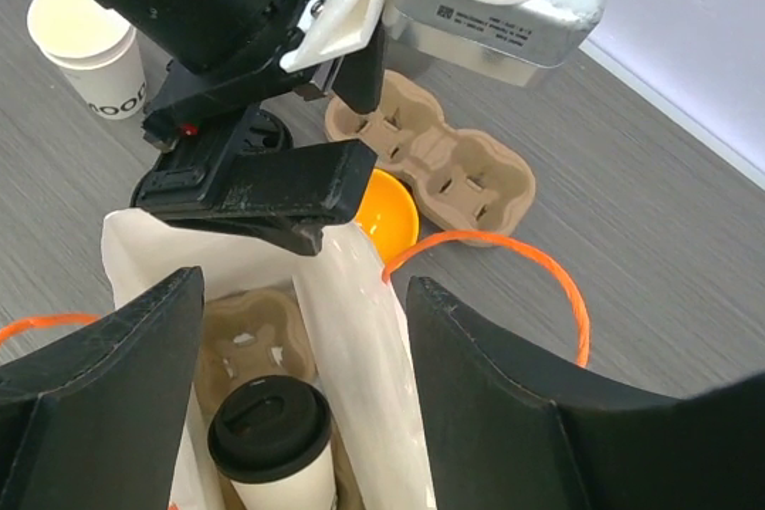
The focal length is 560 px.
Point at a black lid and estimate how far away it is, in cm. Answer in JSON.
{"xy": [271, 425], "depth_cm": 37.2}
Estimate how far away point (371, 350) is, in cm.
33.0
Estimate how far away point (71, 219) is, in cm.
54.9
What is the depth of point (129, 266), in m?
0.28
